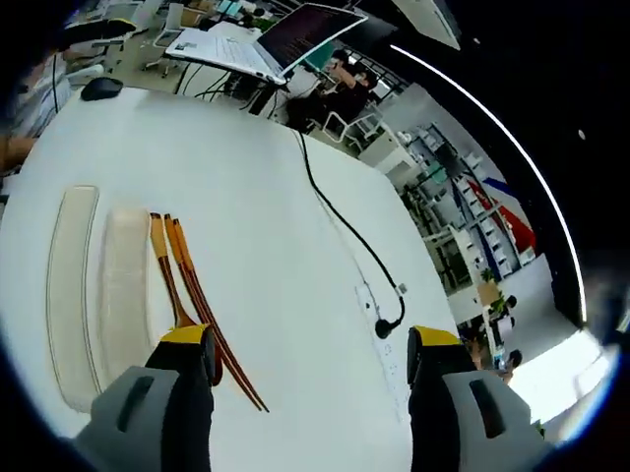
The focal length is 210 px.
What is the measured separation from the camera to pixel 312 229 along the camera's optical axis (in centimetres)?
35.5

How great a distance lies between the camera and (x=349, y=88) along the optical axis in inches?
67.66

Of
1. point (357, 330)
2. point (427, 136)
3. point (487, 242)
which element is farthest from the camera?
point (427, 136)

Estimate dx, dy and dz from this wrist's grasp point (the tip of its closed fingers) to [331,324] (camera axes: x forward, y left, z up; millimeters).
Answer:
(146, -15, -71)

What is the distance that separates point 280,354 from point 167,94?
503 millimetres

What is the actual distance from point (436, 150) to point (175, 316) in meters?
3.824

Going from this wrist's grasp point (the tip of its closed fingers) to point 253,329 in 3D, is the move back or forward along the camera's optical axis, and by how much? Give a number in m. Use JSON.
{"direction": "forward", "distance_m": 0.074}

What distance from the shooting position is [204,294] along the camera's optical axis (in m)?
0.185

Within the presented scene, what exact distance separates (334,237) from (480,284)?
2631 mm

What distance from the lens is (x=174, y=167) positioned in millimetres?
228

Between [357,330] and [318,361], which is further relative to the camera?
[357,330]

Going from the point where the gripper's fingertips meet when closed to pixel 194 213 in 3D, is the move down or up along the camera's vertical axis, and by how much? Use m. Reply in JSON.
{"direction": "up", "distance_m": 0.081}

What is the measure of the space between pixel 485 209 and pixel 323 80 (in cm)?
398.0

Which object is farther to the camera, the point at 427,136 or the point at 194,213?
the point at 427,136

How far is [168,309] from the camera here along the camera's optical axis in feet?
0.500

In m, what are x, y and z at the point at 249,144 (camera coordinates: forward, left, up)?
(0.364, 0.122, 0.177)

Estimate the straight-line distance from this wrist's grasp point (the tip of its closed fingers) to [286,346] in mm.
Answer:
121

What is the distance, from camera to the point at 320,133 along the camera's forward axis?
2.017m

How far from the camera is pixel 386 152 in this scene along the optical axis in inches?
113.10

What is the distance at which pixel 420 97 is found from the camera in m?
3.916

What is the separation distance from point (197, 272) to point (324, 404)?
0.219 m

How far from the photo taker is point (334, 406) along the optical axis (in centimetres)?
20.0

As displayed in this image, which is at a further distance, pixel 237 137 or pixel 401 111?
pixel 401 111

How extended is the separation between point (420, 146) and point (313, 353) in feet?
17.066

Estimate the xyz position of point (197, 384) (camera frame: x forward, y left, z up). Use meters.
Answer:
(0.054, 0.043, -0.056)

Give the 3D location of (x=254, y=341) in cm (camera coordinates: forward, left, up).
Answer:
(19.4, 6.1, -11.3)

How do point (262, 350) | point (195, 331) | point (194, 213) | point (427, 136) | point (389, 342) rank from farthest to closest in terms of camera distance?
point (427, 136), point (389, 342), point (194, 213), point (262, 350), point (195, 331)
